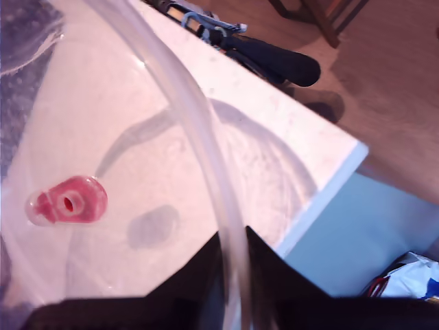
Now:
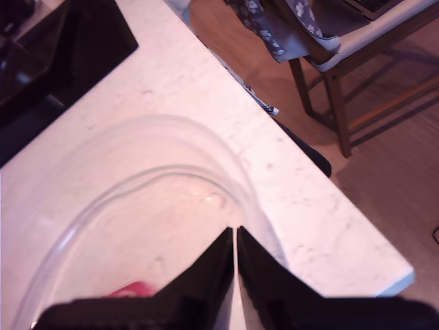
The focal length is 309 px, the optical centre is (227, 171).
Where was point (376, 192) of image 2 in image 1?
[375, 72]
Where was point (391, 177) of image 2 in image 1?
[386, 50]
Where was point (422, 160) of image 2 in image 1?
[413, 20]
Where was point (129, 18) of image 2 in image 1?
out of view
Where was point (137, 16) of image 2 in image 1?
out of view
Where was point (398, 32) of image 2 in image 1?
out of view
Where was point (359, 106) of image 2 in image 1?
out of view
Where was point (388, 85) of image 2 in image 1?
out of view
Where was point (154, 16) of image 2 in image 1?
out of view
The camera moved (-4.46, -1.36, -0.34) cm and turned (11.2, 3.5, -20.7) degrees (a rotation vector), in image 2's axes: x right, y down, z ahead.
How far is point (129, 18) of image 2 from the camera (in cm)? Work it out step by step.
Match in image 1: out of view, so can't triangulate
Depth by eye ≈ 56.1 cm
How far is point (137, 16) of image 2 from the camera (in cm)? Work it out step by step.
Match in image 1: out of view, so can't triangulate
Depth by eye ≈ 54.6 cm
